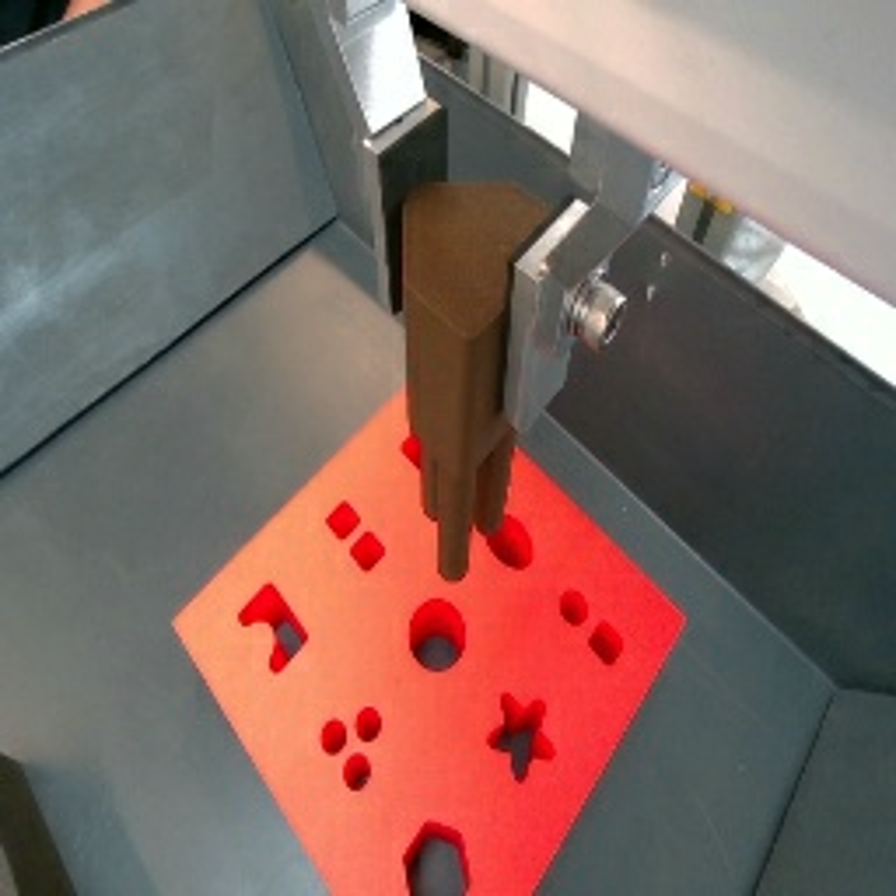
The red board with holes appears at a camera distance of 317 mm.
